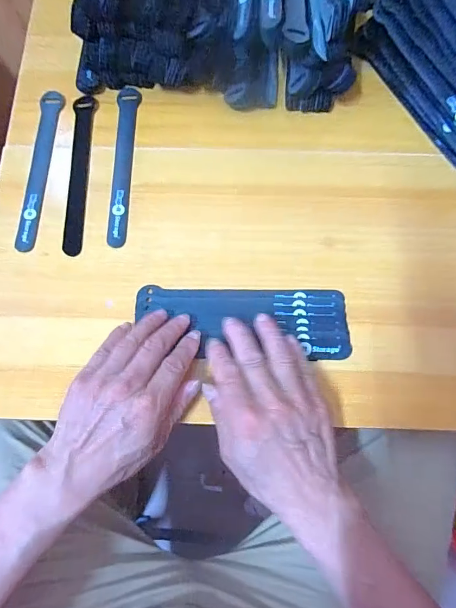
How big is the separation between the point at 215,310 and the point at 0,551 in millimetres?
254

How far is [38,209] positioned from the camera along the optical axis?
16.26 inches

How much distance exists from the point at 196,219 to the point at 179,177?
2.03 inches

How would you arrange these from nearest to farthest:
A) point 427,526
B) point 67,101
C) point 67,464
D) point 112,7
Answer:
point 67,464, point 427,526, point 112,7, point 67,101

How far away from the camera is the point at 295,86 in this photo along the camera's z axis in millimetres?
443

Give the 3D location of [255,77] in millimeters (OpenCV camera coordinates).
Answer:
(28, -241, 448)

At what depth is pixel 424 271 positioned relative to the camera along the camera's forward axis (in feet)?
1.309

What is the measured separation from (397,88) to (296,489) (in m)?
0.453

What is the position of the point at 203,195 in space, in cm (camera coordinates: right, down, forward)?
(-2.7, -11.4, 42.7)

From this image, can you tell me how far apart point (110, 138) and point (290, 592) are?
0.530 m

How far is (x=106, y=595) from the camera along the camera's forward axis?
1.138ft

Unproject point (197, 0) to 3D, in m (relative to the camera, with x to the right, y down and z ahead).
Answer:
(-0.031, -0.293, 0.410)

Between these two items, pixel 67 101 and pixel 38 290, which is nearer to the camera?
pixel 38 290

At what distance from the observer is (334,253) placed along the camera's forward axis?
1.329 feet

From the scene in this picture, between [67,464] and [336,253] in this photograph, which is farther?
[336,253]

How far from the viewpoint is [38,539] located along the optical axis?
250mm

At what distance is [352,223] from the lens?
416mm

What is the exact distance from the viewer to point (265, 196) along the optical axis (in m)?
0.432

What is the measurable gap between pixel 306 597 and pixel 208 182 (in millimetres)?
446

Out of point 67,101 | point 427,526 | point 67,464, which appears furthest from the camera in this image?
point 67,101

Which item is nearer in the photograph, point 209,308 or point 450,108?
point 209,308

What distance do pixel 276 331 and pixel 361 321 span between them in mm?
96

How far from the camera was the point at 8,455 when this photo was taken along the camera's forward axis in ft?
1.205
